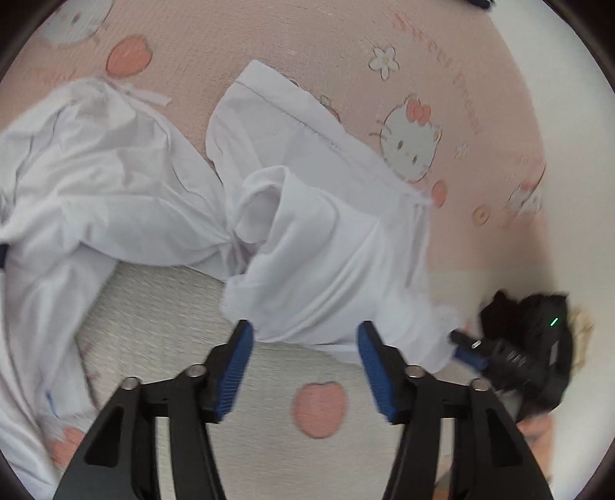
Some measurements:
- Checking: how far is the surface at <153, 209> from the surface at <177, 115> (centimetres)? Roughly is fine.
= 14
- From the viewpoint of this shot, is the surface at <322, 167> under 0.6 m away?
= Yes.
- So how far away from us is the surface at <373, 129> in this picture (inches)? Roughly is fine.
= 12
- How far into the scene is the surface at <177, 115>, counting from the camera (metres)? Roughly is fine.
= 0.18
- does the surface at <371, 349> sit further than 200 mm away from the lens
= No.
